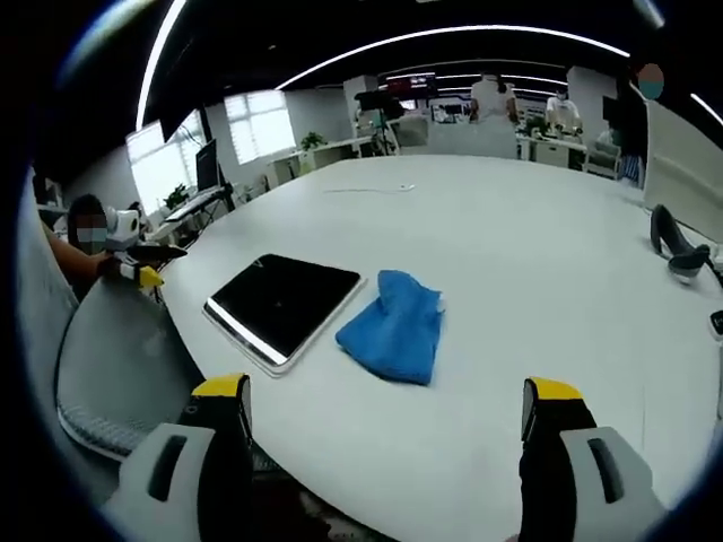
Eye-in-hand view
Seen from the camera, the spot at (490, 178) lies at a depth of 61 centimeters.
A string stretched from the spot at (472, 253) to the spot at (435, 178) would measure 43 centimeters.
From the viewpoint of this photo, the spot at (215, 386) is 8 centimeters away.
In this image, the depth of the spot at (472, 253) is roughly 31 centimeters.
